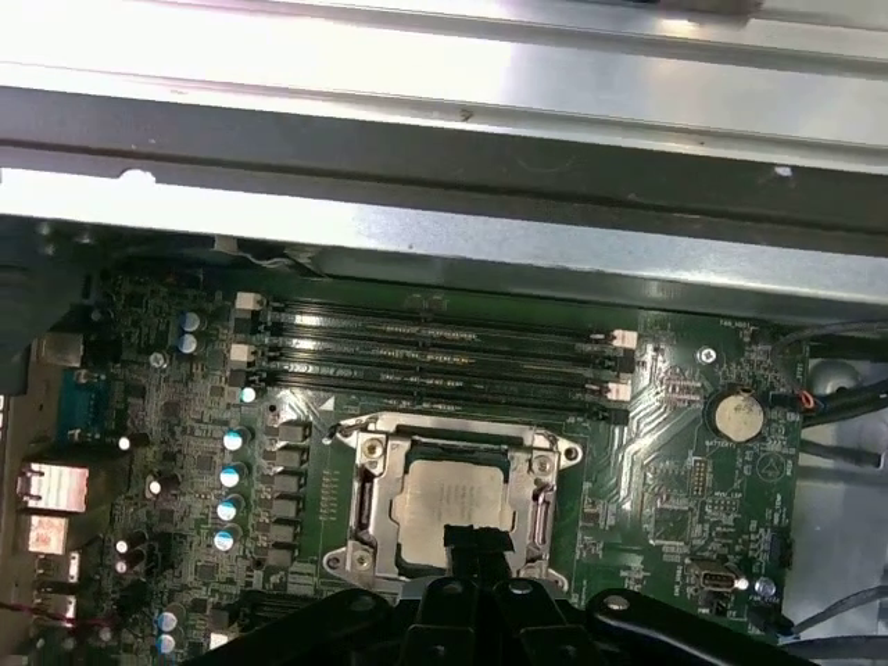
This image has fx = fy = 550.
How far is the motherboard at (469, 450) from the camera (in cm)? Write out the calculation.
True size: about 28.8 cm
Endpoints: (128, 469), (799, 433)
Size in pixels = sqrt((799 - 128)^2 + (469 - 433)^2) = 672 px
Distance = focal length * true size / size in pixels = 550 * 28.8 / 672 = 23.6 cm
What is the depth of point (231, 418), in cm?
23.4
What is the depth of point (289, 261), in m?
0.22
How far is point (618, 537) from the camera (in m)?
0.23
